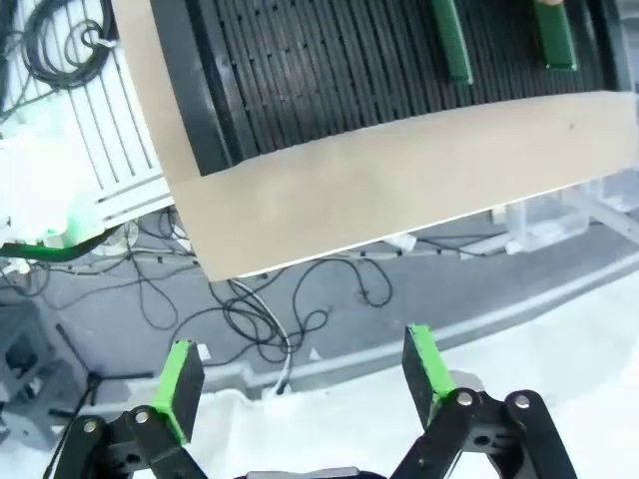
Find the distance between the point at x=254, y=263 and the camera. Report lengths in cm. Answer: 37.8 centimeters.
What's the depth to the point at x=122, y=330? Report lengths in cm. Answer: About 141.6 centimeters.
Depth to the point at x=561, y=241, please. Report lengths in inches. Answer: 55.7 inches or so.
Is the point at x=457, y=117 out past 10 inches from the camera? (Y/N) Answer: Y
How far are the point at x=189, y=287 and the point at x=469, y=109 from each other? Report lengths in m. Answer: It's about 1.278 meters.
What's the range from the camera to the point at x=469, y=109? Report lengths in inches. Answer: Roughly 12.8 inches from the viewpoint.
